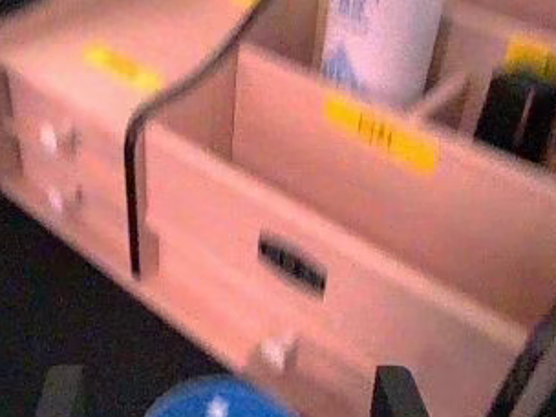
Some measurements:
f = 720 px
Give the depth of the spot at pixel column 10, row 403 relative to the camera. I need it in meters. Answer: 0.288 meters
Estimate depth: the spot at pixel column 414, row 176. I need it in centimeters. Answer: 28.3 centimeters
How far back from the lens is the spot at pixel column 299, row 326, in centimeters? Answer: 27.8 centimeters
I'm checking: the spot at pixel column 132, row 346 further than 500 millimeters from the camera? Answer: No
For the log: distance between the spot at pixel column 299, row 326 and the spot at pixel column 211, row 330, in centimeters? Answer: 5.6 centimeters
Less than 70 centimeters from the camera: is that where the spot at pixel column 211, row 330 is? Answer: Yes
